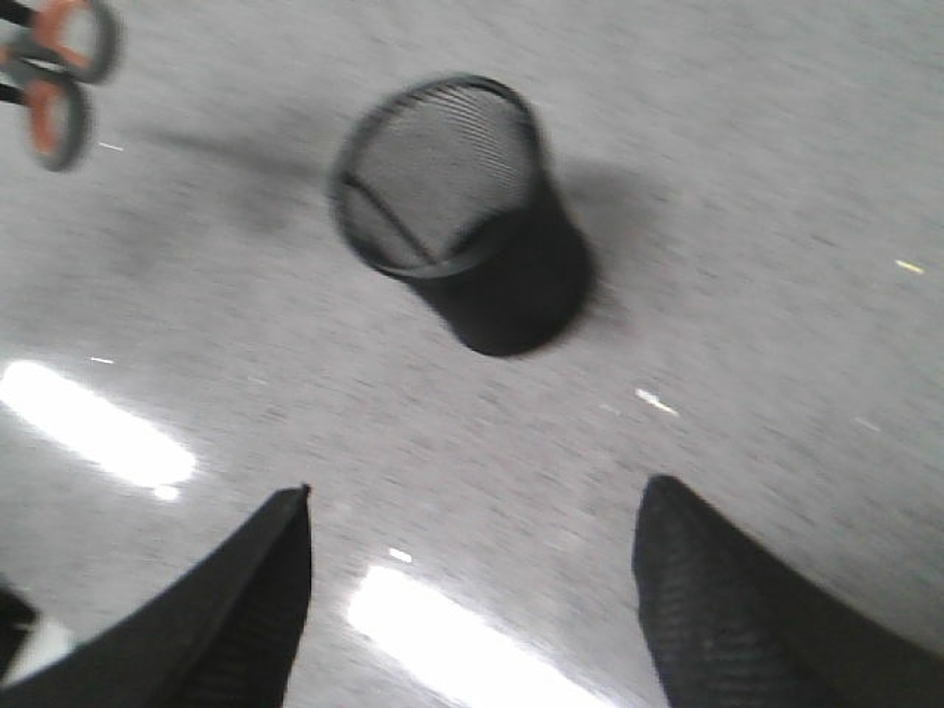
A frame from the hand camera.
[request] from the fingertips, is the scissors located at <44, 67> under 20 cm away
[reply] no
